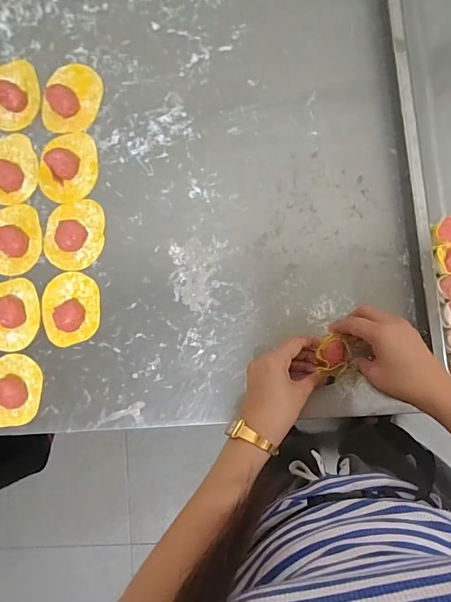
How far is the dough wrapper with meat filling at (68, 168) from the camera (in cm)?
51.9
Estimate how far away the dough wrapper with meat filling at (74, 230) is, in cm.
51.6
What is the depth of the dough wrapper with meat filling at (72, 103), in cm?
52.4
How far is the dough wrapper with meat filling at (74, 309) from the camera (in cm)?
51.2
